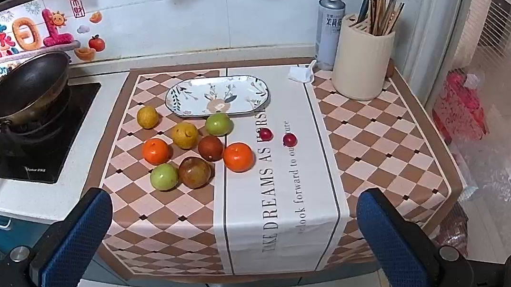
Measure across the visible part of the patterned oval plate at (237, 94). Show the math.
Physical span ≈ 28.2 cm
Edge pixels: (165, 99), (268, 93)
Span in pixels = sqrt((268 - 165)^2 + (99 - 93)^2) = 103 px
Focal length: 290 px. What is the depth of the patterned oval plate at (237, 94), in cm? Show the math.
Depth = focal length * physical span / span in pixels = 290 * 28.2 / 103 = 79.4 cm
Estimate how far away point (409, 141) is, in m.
0.64
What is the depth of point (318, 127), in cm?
70.6
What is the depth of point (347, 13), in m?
0.83
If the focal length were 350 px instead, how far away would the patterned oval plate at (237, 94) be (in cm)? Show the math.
Depth = focal length * physical span / span in pixels = 350 * 28.2 / 103 = 95.8 cm
